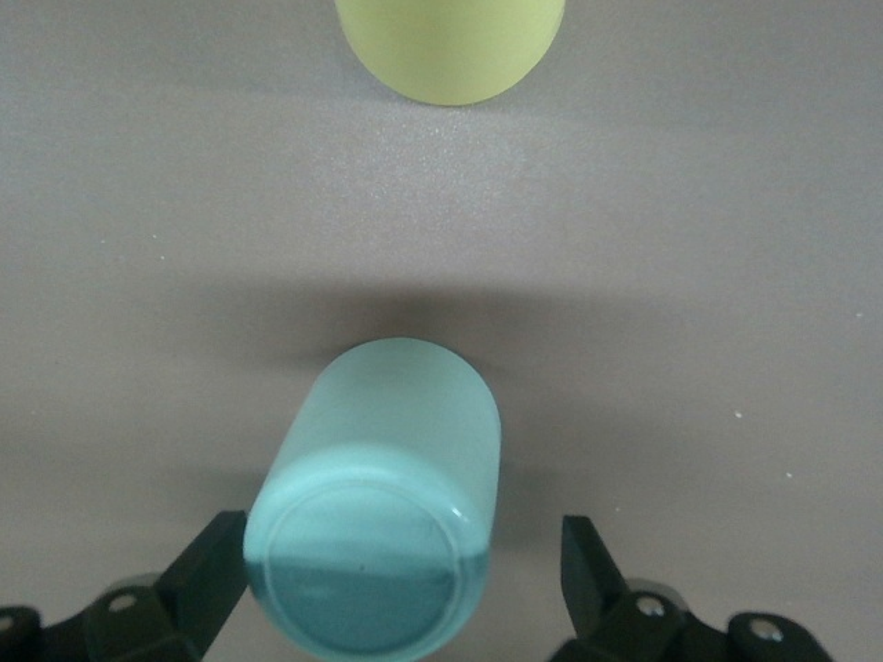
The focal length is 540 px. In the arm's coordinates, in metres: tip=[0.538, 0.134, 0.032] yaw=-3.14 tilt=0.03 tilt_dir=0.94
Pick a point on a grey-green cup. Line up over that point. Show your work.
Grey-green cup: at (380, 517)
Where the gripper would land: (409, 527)
Error right in the image ~ -0.002 m
Error up in the image ~ 0.026 m
Image right, in the arm's axes = (cos(yaw), sin(yaw)) = (cos(-3.14), sin(-3.14)) = (-1.000, -0.002)
Image up, in the arm's axes = (-sin(yaw), cos(yaw)) = (0.002, -1.000)
Move = error right * image right + error up * image up = -0.002 * (-1.000, -0.002) + 0.026 * (0.002, -1.000) = (0.002, -0.026) m
Goal = tip + move = (0.538, 0.134) + (0.002, -0.026) = (0.540, 0.108) m
Distance to move = sqrt(0.002**2 + (-0.026)**2) = 0.026 m
Lined up before moving (within 0.02 m)? 0.026 >= 0.02, so no
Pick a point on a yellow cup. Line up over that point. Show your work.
Yellow cup: at (449, 48)
Where the gripper would land: (409, 527)
Error right in the image ~ 0.014 m
Error up in the image ~ 0.136 m
Image right, in the arm's axes = (cos(yaw), sin(yaw)) = (cos(-3.14), sin(-3.14)) = (-1.000, -0.002)
Image up, in the arm's axes = (-sin(yaw), cos(yaw)) = (0.002, -1.000)
Move = error right * image right + error up * image up = 0.014 * (-1.000, -0.002) + 0.136 * (0.002, -1.000) = (-0.014, -0.136) m
Goal = tip + move = (0.538, 0.134) + (-0.014, -0.136) = (0.524, -0.002) m
Distance to move = sqrt((-0.014)**2 + (-0.136)**2) = 0.137 m
Lined up before moving (within 0.02 m)? 0.137 >= 0.02, so no
